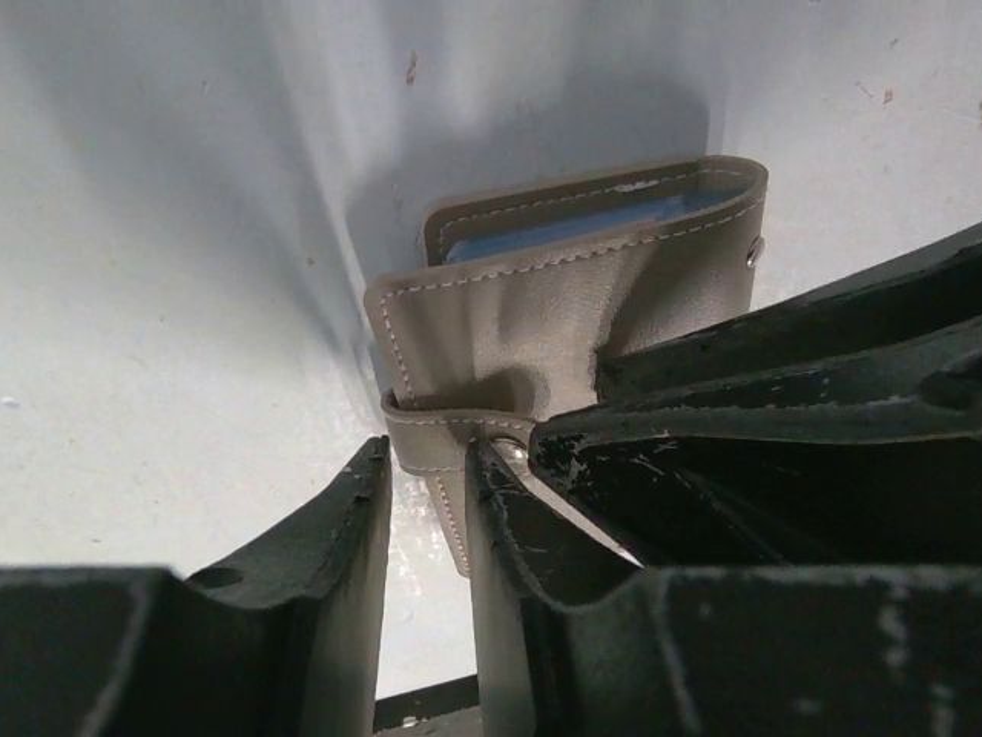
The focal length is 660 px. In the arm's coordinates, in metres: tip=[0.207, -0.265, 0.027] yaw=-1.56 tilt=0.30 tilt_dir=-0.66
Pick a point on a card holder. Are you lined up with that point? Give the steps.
Card holder: at (593, 264)
Spot straight below the gripper: (423, 445)
Gap right in the picture ~ 0.033 m
Gap up in the picture ~ 0.045 m
Picture right, in the arm's axes = (cos(yaw), sin(yaw)) = (cos(-1.56), sin(-1.56)) = (0.011, -1.000)
Picture up, in the arm's axes = (-sin(yaw), cos(yaw)) = (1.000, 0.011)
Move = gap right * picture right + gap up * picture up = 0.033 * (0.011, -1.000) + 0.045 * (1.000, 0.011) = (0.045, -0.033) m
Target = tip + move = (0.207, -0.265) + (0.045, -0.033) = (0.252, -0.298) m
Distance to move = sqrt(0.045**2 + (-0.033)**2) = 0.056 m
Lined up (within 0.02 m)? 0.056 >= 0.02, so no
